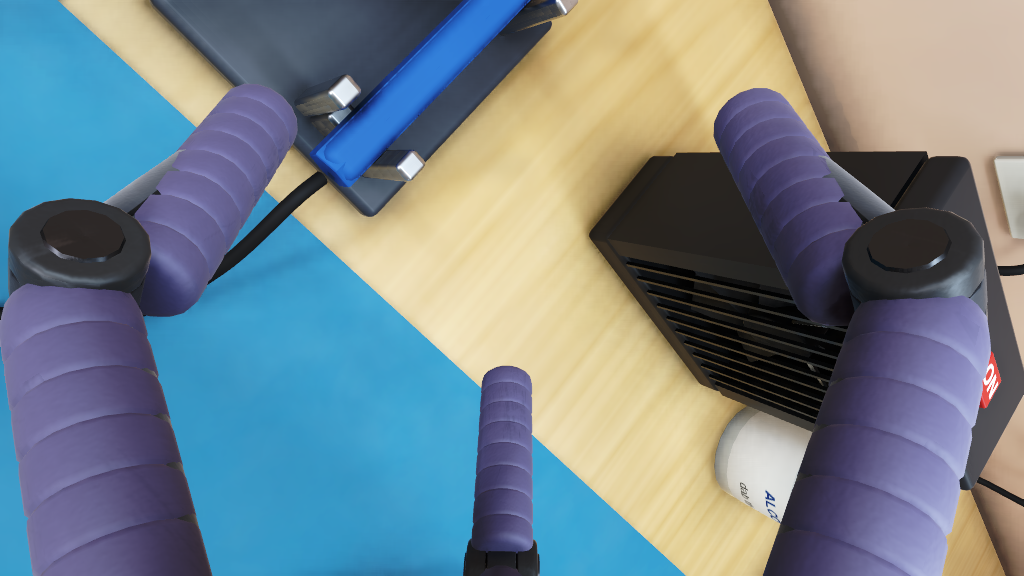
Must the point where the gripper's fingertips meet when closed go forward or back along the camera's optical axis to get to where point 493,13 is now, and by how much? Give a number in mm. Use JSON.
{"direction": "forward", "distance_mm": 88}

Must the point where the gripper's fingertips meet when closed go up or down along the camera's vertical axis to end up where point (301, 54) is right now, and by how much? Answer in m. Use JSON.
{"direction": "up", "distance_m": 0.078}

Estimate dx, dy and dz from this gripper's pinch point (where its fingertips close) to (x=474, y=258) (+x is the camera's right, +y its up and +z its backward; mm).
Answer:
(-17, 4, -169)

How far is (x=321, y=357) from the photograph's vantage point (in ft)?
0.872

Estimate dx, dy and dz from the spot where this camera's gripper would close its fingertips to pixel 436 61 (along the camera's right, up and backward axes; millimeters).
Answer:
(-25, 68, -80)

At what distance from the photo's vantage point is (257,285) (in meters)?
0.246

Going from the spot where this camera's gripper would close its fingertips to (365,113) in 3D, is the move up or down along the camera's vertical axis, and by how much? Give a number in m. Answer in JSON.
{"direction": "up", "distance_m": 0.048}

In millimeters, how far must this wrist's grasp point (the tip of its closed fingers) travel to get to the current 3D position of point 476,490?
60

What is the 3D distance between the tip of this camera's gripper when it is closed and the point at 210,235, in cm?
6.1

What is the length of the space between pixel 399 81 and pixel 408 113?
0.011 meters

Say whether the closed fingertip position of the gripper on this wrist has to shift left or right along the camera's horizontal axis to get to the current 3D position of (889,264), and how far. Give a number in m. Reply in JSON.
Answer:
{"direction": "right", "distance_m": 0.045}

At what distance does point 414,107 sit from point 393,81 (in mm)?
11

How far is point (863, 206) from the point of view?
80 mm

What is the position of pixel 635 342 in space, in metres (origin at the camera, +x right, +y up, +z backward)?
(0.076, -0.033, -0.369)

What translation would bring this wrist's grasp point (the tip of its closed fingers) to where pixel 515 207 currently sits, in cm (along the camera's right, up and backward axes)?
(0.3, 3.0, -17.6)

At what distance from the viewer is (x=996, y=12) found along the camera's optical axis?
0.313m

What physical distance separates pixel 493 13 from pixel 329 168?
0.082m

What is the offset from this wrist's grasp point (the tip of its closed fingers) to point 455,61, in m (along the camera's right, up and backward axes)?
(-0.019, 0.070, -0.084)

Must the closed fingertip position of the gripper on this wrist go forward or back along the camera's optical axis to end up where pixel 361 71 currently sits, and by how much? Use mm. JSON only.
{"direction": "forward", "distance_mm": 112}

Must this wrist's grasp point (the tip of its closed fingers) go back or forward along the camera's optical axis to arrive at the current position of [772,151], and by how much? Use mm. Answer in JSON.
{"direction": "back", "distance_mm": 36}
